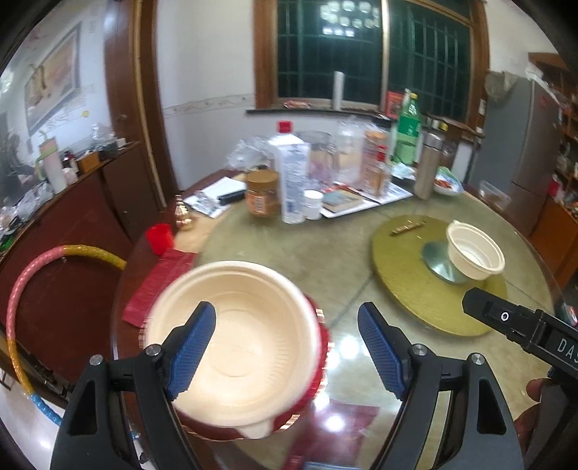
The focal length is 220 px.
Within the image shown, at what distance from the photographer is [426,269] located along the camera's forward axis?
344 mm

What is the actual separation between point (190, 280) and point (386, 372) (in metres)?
0.182

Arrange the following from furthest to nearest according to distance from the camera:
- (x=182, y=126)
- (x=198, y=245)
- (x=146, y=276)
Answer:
(x=182, y=126) > (x=198, y=245) > (x=146, y=276)

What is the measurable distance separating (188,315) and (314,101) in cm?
171.0

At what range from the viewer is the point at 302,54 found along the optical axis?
1.226 metres

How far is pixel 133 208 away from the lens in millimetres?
1106

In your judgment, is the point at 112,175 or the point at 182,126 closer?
the point at 112,175

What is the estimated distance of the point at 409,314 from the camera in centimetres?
30.1

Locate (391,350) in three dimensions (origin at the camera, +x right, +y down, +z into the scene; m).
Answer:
(0.041, 0.041, 0.073)

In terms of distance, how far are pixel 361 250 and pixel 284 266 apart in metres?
0.155

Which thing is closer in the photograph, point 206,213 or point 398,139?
point 206,213

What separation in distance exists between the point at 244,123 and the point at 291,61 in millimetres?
627

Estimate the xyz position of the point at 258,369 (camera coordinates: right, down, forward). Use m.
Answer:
(-0.026, 0.114, 0.180)

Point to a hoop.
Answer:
(19, 288)

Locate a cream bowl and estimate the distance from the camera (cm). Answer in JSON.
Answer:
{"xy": [235, 336], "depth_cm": 20.2}

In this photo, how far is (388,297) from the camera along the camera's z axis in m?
0.331

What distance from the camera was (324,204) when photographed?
47.6 cm

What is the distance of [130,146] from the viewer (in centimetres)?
100.3

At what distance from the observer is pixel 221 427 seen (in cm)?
11.6

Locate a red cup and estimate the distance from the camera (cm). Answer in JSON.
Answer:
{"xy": [159, 239], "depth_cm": 39.7}
